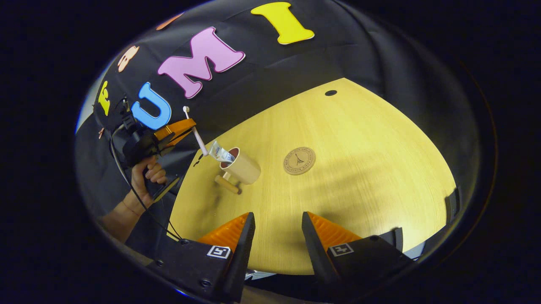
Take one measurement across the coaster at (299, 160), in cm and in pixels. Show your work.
True size ≈ 8.6 cm
Opposite edges: (283, 166), (315, 155)
Size in the image = √((315 − 283)² + (166 − 155)²) = 34 px
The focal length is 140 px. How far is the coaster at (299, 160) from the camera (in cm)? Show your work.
Distance = focal length × true size / size in the image = 140 × 8.6 / 34 = 35.4 cm
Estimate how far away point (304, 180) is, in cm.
28.6
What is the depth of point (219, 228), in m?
0.102
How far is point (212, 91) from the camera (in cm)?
55.1
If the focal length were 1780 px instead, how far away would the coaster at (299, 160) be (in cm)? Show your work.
Distance = focal length × true size / size in the image = 1780 × 8.6 / 34 = 450.2 cm
